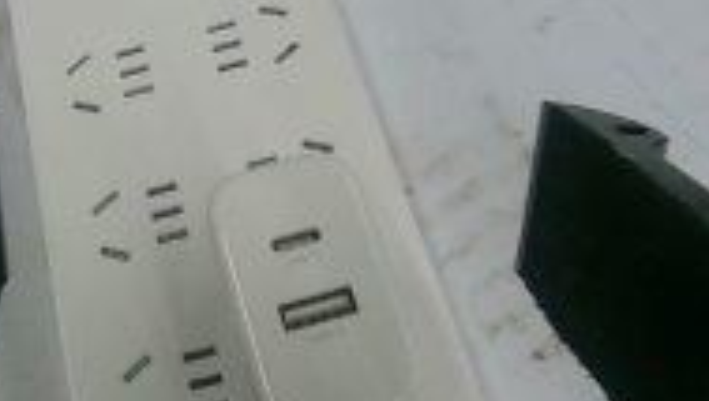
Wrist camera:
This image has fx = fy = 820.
Distance from camera to the white USB charger at x=309, y=312: does it exceed 8.5 centimeters? Yes.
What is the distance between the camera and the spot at pixel x=129, y=39 (centimetres)? Leave out the unit. 21.2
Where along the depth axis is the spot at pixel x=399, y=16, counting from the camera (centimetres)? Leave out the unit. 25.3
Judging from the image, how far is the white USB charger at x=309, y=312 from the spot at pixel x=575, y=31 (centimetres)? Leave out the unit. 12.4
Is the spot at pixel x=219, y=54 nearer than 36 centimeters to the camera or not? Yes.
Please tell me the depth of the spot at pixel x=575, y=31 as seen from the camera. Measure in centimetres. Leave out the unit. 25.1
Which is farther away in this picture, the spot at pixel x=331, y=46 or the spot at pixel x=148, y=354? spot at pixel x=331, y=46
Along the viewing direction, how far away is the spot at pixel x=286, y=301 (centimetres)? Leave out the unit. 18.3
